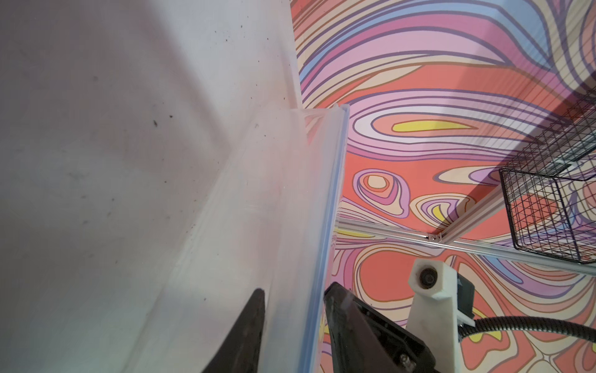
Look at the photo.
Of the point at (357, 354) and the point at (112, 278), which has the smaller depth?
=> the point at (357, 354)
How far is the point at (200, 241) away from the point at (191, 338)?
=> about 6.4 cm
Which is more close to camera, the point at (402, 306) or the point at (191, 338)?
=> the point at (191, 338)
Does the camera see the point at (373, 43) at a greater distance than the point at (510, 142)?
=> no
The point at (510, 142) to the point at (357, 354), how far?
=> about 53.0 cm
